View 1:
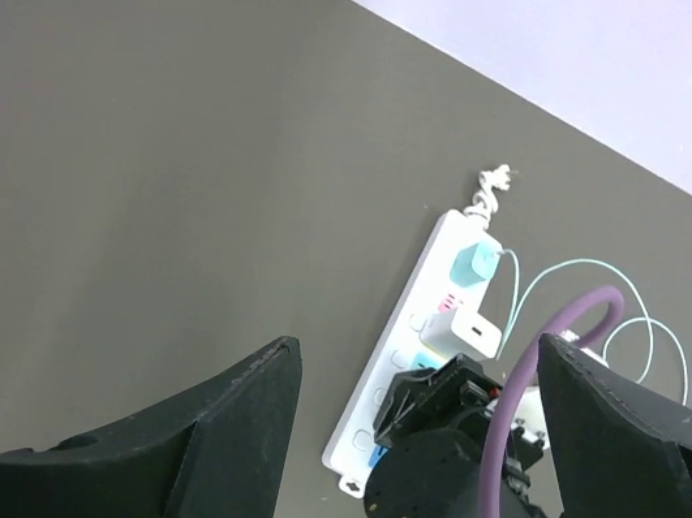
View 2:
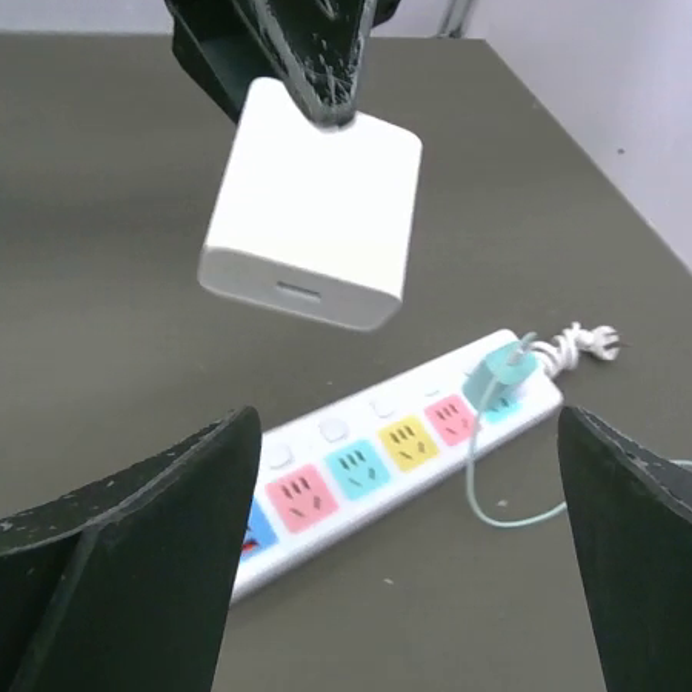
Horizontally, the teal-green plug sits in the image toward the right.
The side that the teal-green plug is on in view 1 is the right.
